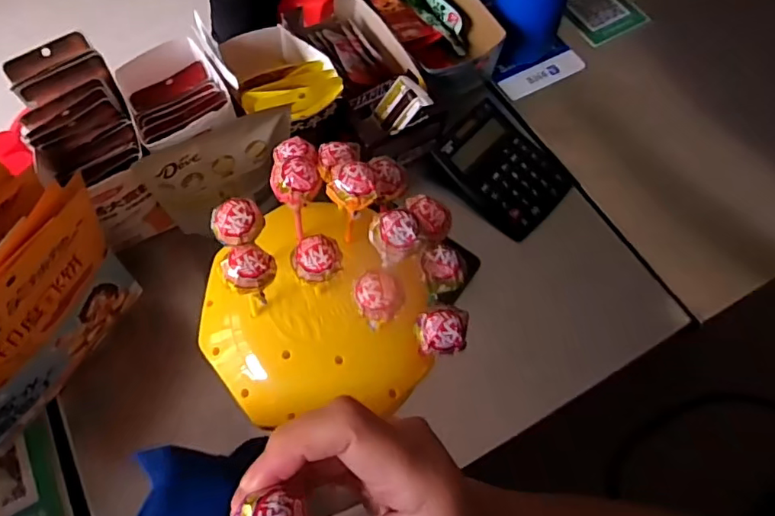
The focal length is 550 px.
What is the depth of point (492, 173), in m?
0.625
